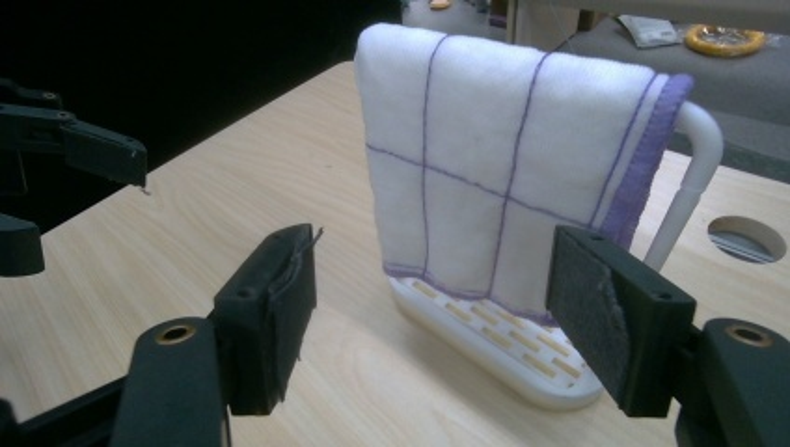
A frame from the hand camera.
**Question:** Would you mind estimating how wide the cloth is? In cm, please.
**Answer:** 13.0 cm

**Question:** Any idea how far the small white tag at (654, 32) is from the cloth at (517, 135)? In cm, please.
**Answer:** 205.7 cm

